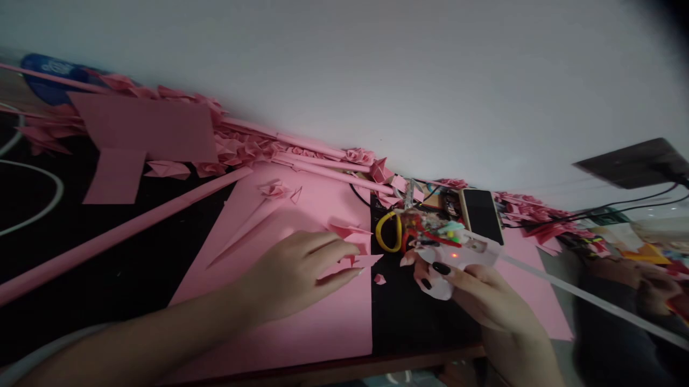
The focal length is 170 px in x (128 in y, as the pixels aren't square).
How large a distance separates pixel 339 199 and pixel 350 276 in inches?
6.47

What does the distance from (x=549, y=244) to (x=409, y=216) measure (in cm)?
56.4

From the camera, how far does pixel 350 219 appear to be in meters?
0.285

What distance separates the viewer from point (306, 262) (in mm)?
139

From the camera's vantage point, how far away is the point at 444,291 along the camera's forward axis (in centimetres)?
19.1

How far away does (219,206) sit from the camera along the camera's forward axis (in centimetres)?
22.0

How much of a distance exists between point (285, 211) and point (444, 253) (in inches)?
8.24

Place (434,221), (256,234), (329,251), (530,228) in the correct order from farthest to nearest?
(530,228), (256,234), (434,221), (329,251)

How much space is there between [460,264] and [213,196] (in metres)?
0.309

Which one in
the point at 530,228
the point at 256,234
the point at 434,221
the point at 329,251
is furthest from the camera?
the point at 530,228

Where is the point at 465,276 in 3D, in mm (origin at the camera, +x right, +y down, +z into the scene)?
(117, 106, 164)

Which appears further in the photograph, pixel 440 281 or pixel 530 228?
pixel 530 228

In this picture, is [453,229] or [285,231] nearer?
[453,229]

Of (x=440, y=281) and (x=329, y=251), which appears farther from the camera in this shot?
(x=440, y=281)

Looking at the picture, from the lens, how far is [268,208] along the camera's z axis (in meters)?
0.240

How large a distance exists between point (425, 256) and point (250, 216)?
22.9 cm

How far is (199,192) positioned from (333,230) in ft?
0.606

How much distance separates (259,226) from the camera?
22.3cm

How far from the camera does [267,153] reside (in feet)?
0.801

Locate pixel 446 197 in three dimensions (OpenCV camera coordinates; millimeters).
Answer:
(250, 12, 415)

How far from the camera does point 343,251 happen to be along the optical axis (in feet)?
0.509

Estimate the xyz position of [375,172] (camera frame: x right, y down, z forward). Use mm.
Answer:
(61, -56, 330)

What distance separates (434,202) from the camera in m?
0.417
